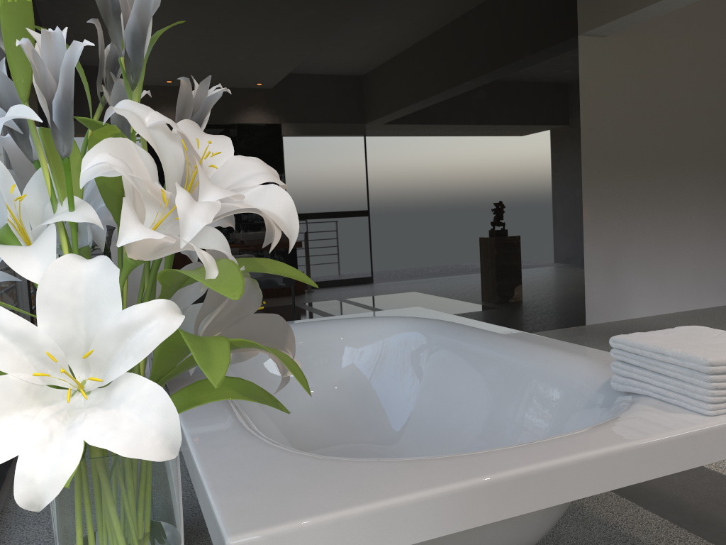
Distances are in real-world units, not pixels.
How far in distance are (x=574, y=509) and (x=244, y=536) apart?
1.43m

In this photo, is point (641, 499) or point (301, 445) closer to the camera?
point (641, 499)

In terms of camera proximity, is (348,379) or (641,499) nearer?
(641,499)

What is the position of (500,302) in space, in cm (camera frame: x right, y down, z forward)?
(106, 28, 482)

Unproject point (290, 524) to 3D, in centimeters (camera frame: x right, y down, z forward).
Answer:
(-11, 40, 98)

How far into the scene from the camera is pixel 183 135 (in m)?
0.67

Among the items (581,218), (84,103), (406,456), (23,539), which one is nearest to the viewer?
(23,539)

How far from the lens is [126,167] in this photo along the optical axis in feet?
1.88

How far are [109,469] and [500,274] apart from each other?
4360 mm

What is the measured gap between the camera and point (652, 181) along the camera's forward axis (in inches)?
210

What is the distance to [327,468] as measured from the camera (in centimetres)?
119

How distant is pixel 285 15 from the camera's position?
4079 mm

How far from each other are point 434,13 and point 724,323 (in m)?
3.26

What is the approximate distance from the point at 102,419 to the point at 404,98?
4.14 metres

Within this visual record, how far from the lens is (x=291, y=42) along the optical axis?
411cm

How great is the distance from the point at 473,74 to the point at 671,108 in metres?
1.97

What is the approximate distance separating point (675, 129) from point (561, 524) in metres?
4.49

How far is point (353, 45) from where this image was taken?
427 cm

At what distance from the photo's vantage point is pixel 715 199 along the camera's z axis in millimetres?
5620

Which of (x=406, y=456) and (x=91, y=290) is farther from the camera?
(x=406, y=456)

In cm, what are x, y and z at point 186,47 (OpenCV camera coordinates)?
(-109, -134, 386)

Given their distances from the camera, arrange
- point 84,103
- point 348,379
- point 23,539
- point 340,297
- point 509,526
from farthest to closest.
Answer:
point 340,297, point 84,103, point 348,379, point 23,539, point 509,526

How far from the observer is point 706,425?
1.31 meters
